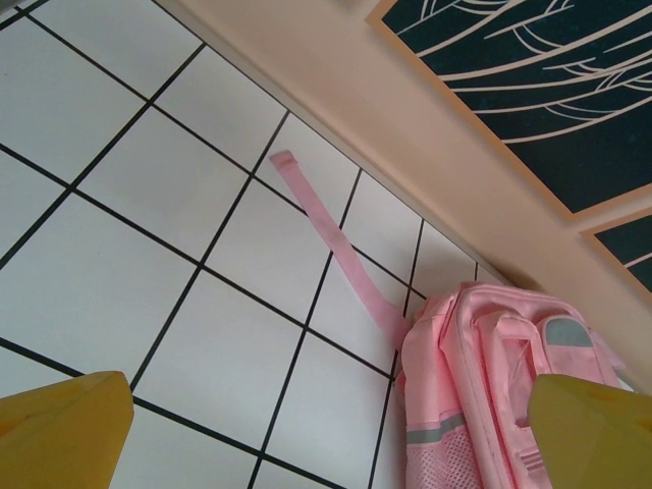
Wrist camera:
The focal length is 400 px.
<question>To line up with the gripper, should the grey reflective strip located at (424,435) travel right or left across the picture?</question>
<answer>Left</answer>
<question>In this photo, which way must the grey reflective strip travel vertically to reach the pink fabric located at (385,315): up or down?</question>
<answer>Up</answer>
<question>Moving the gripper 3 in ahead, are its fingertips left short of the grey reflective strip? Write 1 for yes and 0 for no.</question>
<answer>1</answer>
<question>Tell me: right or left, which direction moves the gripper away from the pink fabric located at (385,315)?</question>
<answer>Left</answer>
